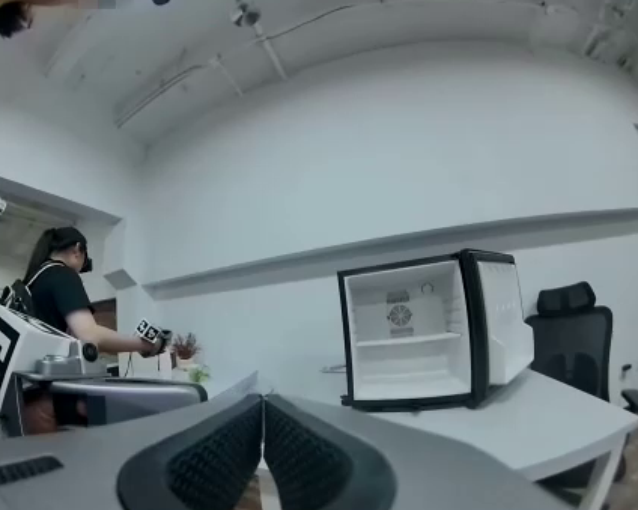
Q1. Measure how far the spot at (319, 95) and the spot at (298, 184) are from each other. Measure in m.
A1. Straight line: 0.867 m.

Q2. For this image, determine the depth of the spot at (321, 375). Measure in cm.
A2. The camera is 134.9 cm from the spot at (321, 375).

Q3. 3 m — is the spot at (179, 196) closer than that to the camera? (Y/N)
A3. Y

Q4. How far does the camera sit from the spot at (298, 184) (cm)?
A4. It's 160.8 cm away.

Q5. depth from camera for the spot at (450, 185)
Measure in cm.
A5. I'd estimate 138.2 cm.

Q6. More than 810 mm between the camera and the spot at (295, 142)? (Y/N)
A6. Y

